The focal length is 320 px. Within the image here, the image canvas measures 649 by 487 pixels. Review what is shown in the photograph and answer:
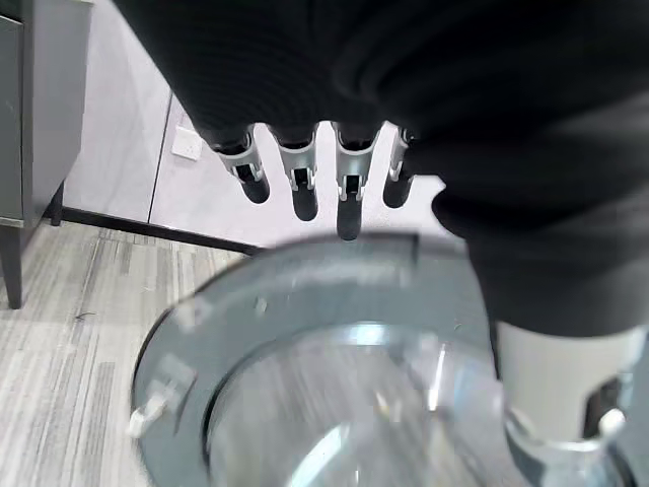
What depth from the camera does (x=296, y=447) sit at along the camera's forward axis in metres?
0.190

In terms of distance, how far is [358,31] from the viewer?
0.053m

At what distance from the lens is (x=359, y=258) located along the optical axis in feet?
0.568

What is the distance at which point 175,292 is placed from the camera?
82.2cm

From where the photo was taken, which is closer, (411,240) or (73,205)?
(411,240)

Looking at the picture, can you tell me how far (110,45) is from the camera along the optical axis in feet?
2.570

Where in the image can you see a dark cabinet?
[20,113]

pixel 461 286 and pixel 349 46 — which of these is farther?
pixel 461 286

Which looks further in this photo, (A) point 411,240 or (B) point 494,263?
(A) point 411,240

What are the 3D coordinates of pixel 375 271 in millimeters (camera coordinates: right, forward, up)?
(26, 176, -5)

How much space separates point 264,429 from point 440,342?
12.0 centimetres

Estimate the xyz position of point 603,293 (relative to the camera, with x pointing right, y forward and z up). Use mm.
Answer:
(52, 60, -6)

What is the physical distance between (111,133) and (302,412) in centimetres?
101.2

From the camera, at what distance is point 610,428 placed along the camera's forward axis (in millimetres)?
71

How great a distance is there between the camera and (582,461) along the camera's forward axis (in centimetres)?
7.5

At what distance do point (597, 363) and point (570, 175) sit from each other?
41 millimetres

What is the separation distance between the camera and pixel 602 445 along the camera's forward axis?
7.3 cm

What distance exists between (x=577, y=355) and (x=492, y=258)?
0.026 metres
